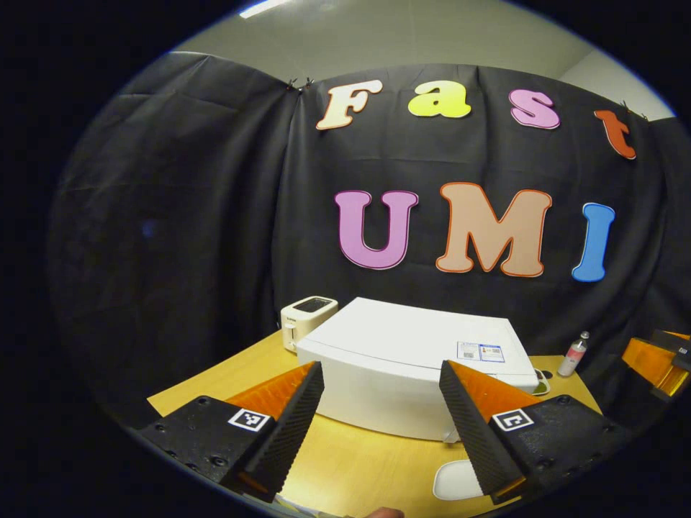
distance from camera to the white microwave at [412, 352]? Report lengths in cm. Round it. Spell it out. Thirty-two centimetres.
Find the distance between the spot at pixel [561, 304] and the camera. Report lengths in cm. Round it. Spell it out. Forty-seven centimetres.
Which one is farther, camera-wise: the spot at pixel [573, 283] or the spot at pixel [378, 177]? The spot at pixel [378, 177].
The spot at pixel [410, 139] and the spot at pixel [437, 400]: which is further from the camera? The spot at pixel [410, 139].
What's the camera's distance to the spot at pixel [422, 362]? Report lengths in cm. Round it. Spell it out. Twenty-nine centimetres.
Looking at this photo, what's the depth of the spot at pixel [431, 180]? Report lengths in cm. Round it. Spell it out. Sixty-five centimetres.
